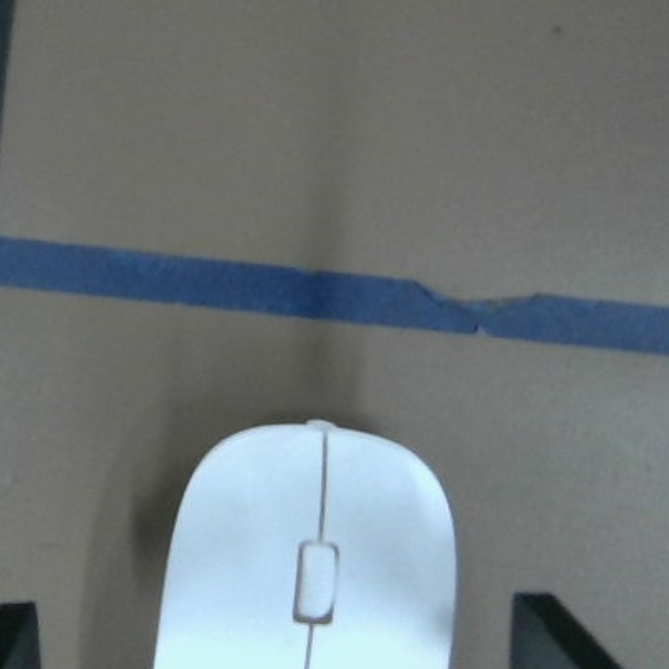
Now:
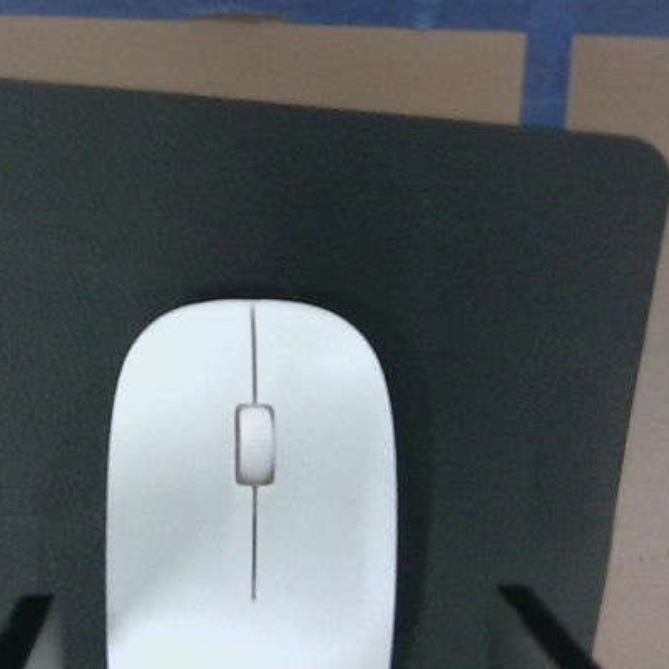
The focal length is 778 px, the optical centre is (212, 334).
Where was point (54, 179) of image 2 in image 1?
out of view
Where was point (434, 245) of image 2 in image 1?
out of view
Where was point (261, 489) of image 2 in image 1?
moved
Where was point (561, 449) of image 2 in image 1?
out of view
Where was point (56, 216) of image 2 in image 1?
out of view
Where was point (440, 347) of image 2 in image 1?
out of view
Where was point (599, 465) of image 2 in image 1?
out of view
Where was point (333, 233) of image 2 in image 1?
out of view
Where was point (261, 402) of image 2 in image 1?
moved
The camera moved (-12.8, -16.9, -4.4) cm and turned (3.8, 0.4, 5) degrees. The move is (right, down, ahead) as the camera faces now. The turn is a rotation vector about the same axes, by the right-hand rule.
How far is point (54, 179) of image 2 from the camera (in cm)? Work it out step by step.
Same point in image 1: out of view, so can't triangulate
Depth by eye ≈ 16.5 cm
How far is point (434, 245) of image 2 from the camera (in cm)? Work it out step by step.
Same point in image 1: out of view, so can't triangulate
Depth by eye ≈ 17.0 cm
